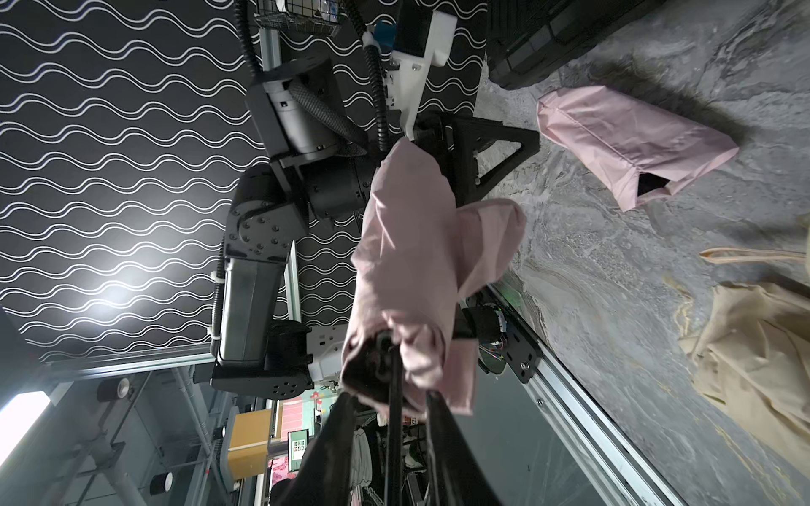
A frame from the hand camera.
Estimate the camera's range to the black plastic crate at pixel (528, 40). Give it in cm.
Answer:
32.6 cm.
